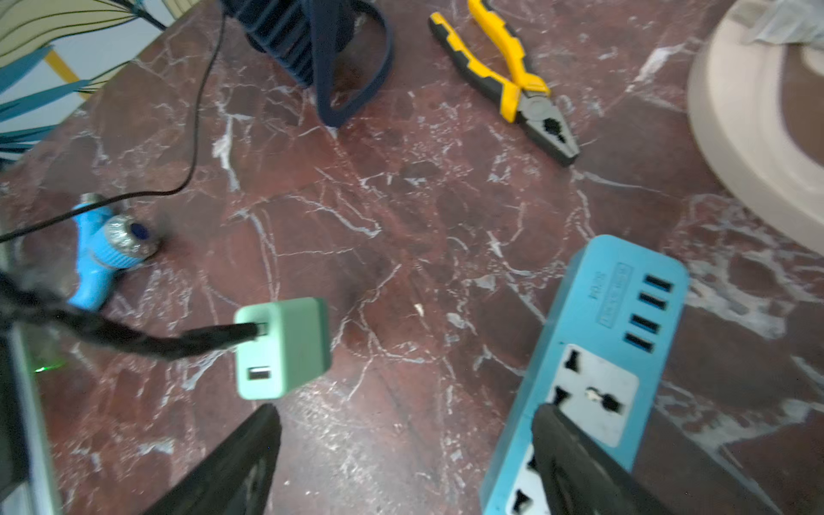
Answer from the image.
Is the green USB adapter near [283, 348] right of the gripper or left of it? Tell me briefly. -> The green USB adapter near [283, 348]? left.
How should I move, left or right, to get my gripper in line with the light blue power strip near [602, 357]? Tell me briefly. -> Confirmed: right.
How far forward is the green USB adapter near [283, 348], measured from the fingertips along where the gripper points? No need to be exact. Tell me briefly. -> 43 mm from the fingertips.
How much reach is still needed along the approach axis to get level with the light blue power strip near [602, 357]? No need to be exact. Tell me briefly. -> 50 mm more.
